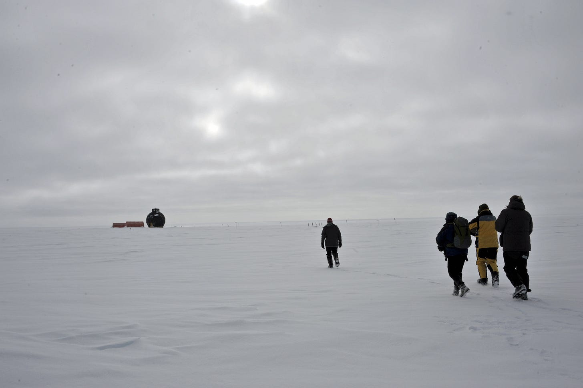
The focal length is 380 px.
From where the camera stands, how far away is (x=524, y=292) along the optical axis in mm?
6914

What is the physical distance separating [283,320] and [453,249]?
13.4 ft

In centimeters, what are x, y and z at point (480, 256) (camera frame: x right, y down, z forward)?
(445, 147, 892)

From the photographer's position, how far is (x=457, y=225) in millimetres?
7828

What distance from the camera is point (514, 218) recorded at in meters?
7.41

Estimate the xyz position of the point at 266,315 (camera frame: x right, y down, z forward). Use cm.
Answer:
(-39, 193, 601)

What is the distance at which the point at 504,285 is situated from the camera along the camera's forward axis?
347 inches

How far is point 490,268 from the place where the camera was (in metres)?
8.70

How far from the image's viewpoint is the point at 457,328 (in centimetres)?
525

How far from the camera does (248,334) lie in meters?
4.93

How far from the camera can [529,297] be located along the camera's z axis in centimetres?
730

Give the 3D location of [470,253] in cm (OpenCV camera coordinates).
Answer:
(828, 275, 1753)

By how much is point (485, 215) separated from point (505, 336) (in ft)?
15.0

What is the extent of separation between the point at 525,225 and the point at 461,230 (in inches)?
44.5

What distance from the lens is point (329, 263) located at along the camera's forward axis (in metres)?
13.4
